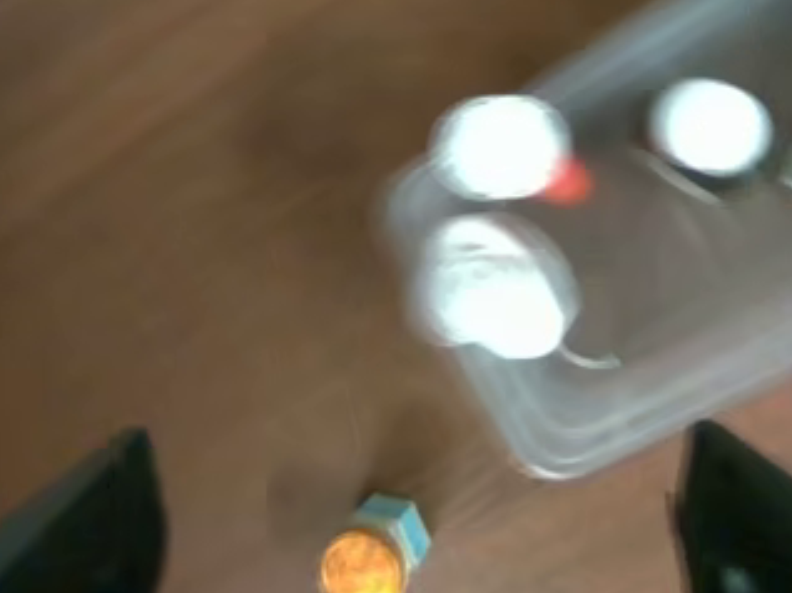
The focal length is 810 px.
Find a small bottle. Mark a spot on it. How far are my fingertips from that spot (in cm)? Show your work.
Where the fingertips would meet: pixel (420, 467), depth ≈ 9.5 cm
Small bottle: pixel (372, 556), depth ≈ 37.1 cm
Forward = object depth - fingertip depth = 37.1 - 9.5 = 27.6 cm
Right of the fingertips ≈ -2.5 cm
Down from the fingertips ≈ 13.9 cm
Straight-line distance = √(forward² + right² + down²) = √(27.6² + (-2.5)² + 13.9²) = 31.0 cm
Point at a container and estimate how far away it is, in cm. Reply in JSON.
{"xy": [733, 287], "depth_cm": 38.3}
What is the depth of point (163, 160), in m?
0.469
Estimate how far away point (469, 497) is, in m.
0.412
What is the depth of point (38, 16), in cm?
49.7
